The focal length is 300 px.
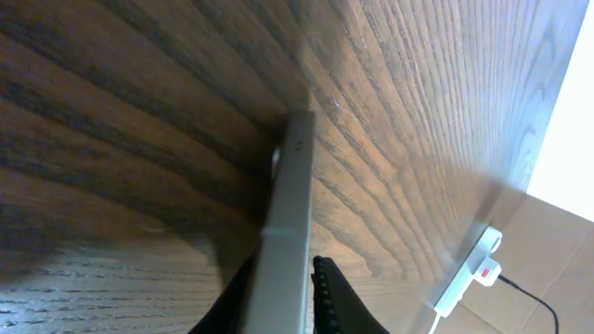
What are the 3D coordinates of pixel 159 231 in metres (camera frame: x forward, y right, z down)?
(0.080, -0.037, 0.017)

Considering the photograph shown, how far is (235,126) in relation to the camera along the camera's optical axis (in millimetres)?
82

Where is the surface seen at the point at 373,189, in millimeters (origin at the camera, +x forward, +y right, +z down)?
(160, 39, 12)

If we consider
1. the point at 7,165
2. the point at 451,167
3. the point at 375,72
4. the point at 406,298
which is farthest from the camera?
the point at 406,298

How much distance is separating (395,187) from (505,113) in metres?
0.19

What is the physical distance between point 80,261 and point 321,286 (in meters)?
0.06

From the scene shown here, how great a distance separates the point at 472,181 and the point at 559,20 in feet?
0.54

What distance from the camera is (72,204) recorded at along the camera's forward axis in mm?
62

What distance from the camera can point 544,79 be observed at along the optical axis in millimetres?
341

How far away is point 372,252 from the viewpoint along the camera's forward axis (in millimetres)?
205

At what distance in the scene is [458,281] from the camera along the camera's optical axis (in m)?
0.61

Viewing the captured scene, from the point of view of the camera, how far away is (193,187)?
81mm

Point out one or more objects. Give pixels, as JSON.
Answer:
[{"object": "phone", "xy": [289, 213]}]

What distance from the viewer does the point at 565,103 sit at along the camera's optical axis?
487 mm

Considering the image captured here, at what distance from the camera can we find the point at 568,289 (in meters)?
0.84

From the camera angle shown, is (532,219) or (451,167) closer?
(451,167)

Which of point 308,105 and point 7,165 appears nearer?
point 7,165

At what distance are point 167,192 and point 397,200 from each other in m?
0.15
